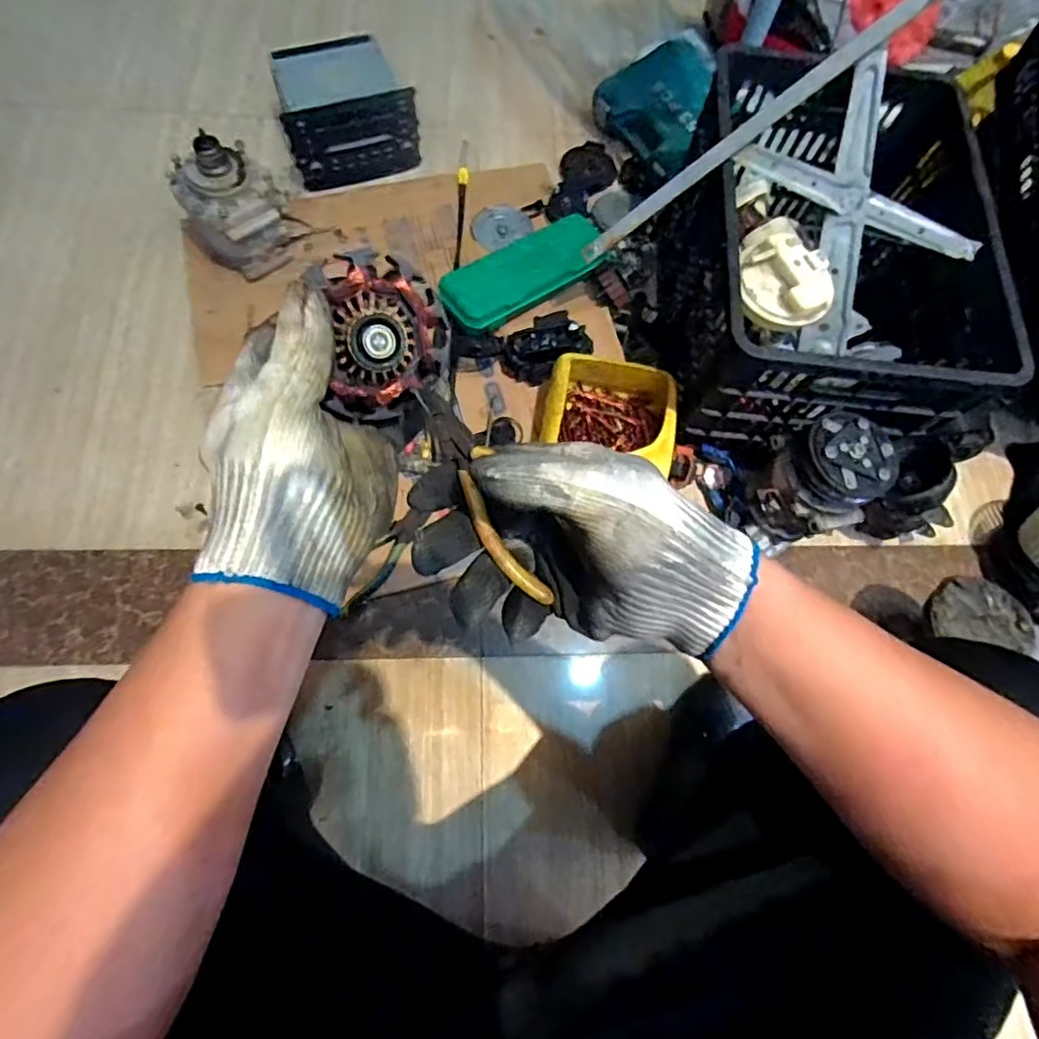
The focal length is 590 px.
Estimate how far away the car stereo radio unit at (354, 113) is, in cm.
98.9
